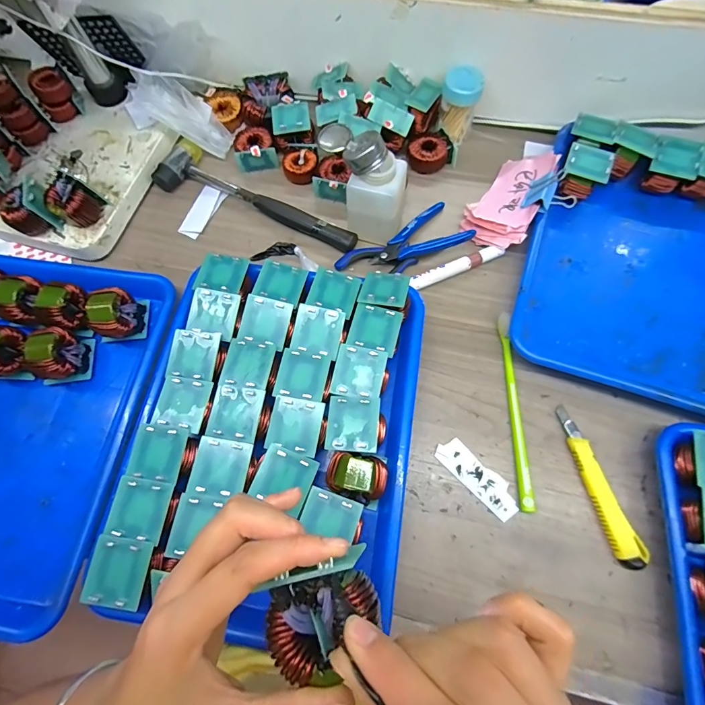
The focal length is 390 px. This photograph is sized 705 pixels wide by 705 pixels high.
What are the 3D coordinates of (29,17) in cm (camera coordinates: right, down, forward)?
(-33.6, -34.8, 40.3)

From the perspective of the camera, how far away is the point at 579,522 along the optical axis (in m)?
0.34

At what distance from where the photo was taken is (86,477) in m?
0.37

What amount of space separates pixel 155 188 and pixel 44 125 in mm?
152

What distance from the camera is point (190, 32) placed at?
457 mm

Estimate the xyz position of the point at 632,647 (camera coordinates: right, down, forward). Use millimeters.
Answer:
(224, 236, 309)

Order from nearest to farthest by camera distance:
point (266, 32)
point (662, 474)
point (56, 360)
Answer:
point (662, 474), point (56, 360), point (266, 32)

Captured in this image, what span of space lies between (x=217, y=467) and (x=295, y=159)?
0.38m

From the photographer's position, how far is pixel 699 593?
0.968 feet

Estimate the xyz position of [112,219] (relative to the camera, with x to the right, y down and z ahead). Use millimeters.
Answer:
(-282, -155, 454)

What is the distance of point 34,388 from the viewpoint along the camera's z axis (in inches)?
15.79

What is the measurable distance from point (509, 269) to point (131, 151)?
0.48 m

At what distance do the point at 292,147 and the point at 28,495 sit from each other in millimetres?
477

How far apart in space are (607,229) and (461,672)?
490 millimetres

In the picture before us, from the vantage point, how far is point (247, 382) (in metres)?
0.35

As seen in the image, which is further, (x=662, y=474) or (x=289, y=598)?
(x=662, y=474)

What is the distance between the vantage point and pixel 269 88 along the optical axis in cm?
50.6

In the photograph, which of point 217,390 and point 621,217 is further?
point 621,217

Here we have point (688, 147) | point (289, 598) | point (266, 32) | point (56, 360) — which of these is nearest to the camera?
point (289, 598)

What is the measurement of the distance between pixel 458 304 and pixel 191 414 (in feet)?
0.96

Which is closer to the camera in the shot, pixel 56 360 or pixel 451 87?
pixel 56 360

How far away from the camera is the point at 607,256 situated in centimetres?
44.2

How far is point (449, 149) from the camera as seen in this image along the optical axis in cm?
47.7
